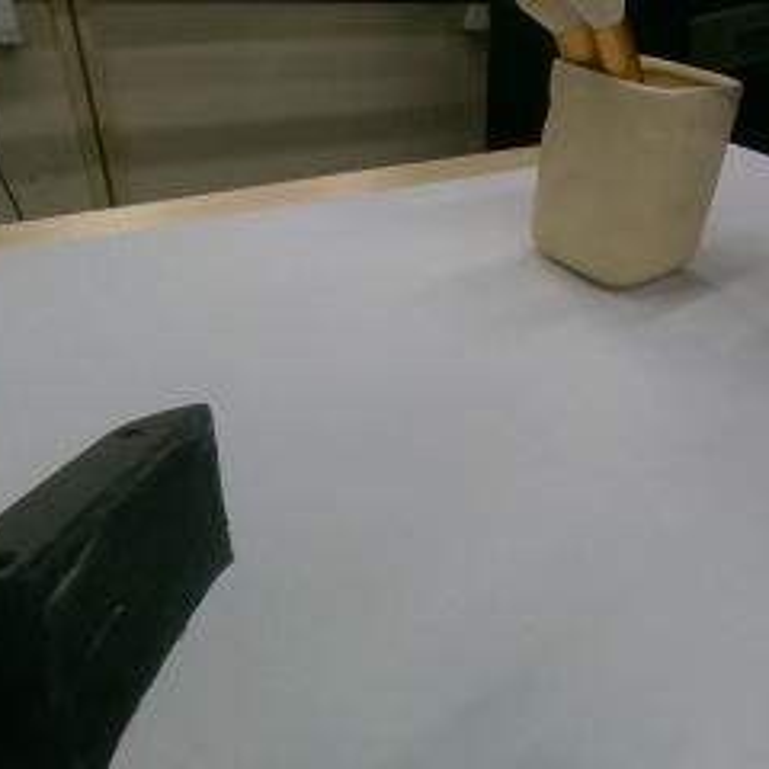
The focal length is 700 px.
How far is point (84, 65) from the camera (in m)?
1.246
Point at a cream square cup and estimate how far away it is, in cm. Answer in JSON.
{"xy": [636, 136], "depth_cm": 33.9}
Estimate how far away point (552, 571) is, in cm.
21.8
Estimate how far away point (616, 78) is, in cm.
33.8
